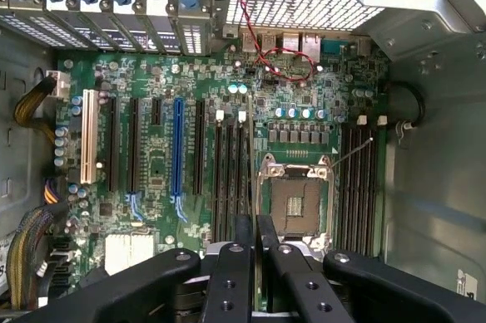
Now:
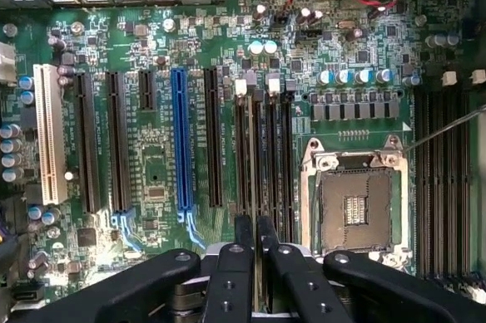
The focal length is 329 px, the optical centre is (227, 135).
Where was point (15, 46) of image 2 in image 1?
[70, 75]
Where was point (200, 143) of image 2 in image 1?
[190, 150]
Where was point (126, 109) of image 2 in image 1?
[141, 123]
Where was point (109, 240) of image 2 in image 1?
[121, 212]
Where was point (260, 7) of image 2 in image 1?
[237, 62]
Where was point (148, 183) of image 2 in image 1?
[152, 175]
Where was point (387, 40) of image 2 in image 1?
[325, 89]
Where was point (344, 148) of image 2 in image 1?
[289, 162]
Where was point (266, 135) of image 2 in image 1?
[236, 149]
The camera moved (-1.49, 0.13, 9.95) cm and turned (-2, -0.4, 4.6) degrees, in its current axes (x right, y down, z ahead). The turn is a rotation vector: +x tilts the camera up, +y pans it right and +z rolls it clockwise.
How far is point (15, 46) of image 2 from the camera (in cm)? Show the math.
Same point in image 1: (70, 75)
Lens distortion: small
Corrected for the turn = (70, 75) rotated by (2, 0.4, -4.6) degrees = (67, 76)
Parallax in x = 67 − 15 = 52 px
Pixels from centre = 67 − 227 = -160 px
Depth = (focal length × move right − pixels from centre × move ahead) ÷ parallax = (329 × (-1.49) − (-160) × 9.95) ÷ 52 = (-490.21 − (-1592)) ÷ 52 = 1101.79 ÷ 52 = 21.2 cm
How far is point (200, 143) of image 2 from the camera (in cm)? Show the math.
Same point in image 1: (190, 150)
Lens distortion: small
Corrected for the turn = (190, 150) rotated by (2, 0.4, -4.6) degrees = (193, 141)
Parallax in x = 193 − 200 = -7 px, too small to triangulate
Estimated depth ≈ 21.9 cm
